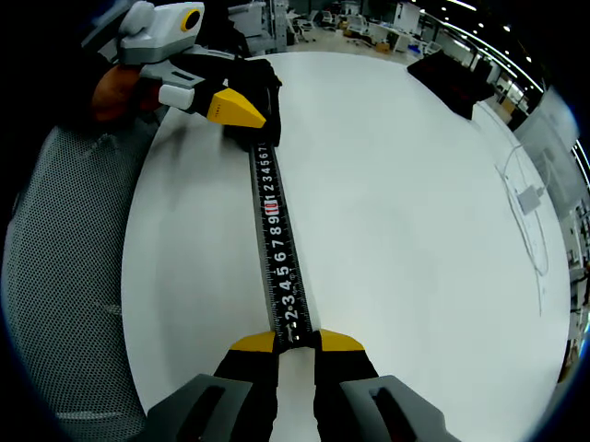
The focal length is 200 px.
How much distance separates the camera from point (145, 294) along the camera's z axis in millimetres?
130

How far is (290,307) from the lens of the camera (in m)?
0.11

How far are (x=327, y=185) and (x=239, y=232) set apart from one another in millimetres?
85

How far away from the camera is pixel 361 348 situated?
81 mm

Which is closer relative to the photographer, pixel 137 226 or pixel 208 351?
pixel 208 351

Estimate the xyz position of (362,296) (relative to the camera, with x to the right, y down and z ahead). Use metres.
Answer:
(0.049, 0.046, 0.133)

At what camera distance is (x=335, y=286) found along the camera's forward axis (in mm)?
136

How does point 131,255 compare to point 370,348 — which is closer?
point 370,348

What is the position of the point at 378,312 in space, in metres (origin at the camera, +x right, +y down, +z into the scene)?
(0.062, 0.059, 0.129)

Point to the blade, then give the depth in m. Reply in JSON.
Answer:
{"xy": [274, 250], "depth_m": 0.125}

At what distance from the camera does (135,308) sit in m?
0.12

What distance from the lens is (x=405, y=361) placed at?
114mm

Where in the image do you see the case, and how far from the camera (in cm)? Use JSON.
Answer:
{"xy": [252, 100], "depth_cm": 14.9}

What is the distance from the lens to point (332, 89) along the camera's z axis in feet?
0.74

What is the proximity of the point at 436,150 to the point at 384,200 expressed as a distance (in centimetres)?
13.4

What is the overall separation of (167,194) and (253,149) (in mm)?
99

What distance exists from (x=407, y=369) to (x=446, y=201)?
171 millimetres

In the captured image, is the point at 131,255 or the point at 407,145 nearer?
the point at 131,255

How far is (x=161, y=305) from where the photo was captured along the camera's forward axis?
128mm
